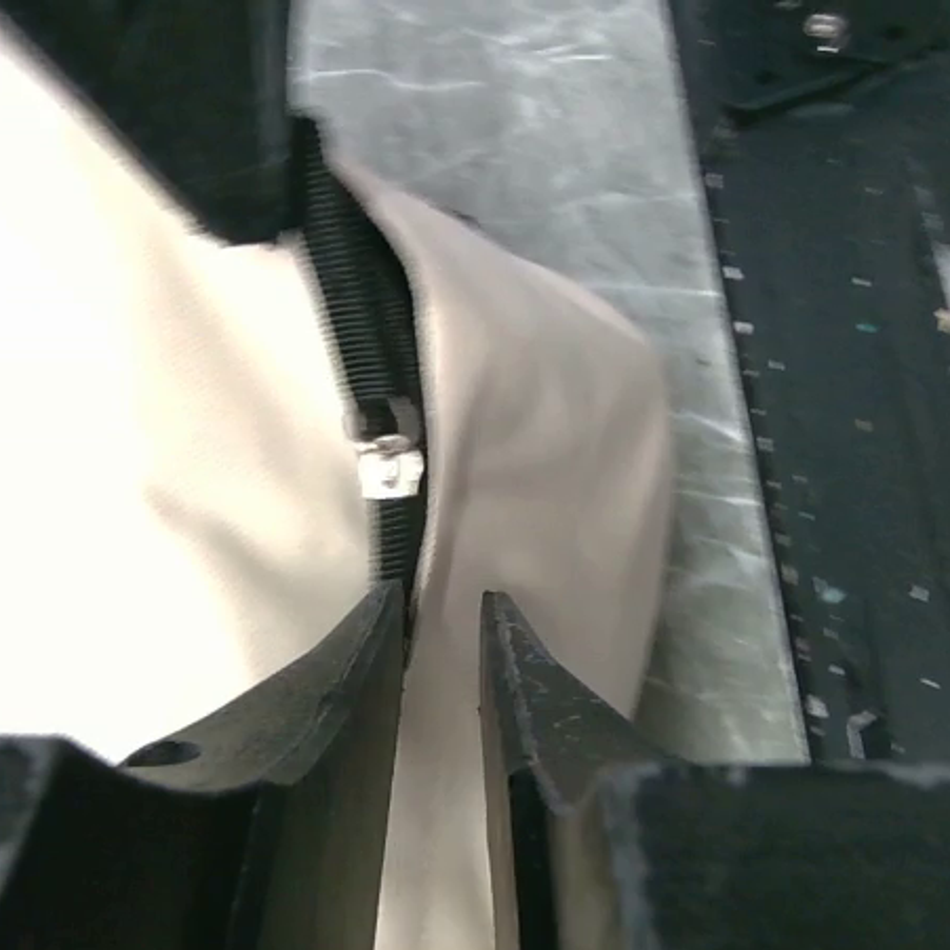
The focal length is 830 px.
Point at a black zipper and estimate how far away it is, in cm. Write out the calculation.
Position in the image: (363, 279)
Edge pixels: (346, 380), (420, 365)
Apparent span = √((420 - 346)² + (380 - 365)²) = 76 px
Physical span ≈ 1.4 cm
Depth = focal length × physical span / apparent span = 830 × 1.4 / 76 = 15.3 cm
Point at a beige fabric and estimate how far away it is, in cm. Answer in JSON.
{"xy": [87, 515], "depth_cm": 15.5}
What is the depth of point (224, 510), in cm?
15.3
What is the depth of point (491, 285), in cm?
16.6
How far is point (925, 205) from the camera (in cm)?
25.3
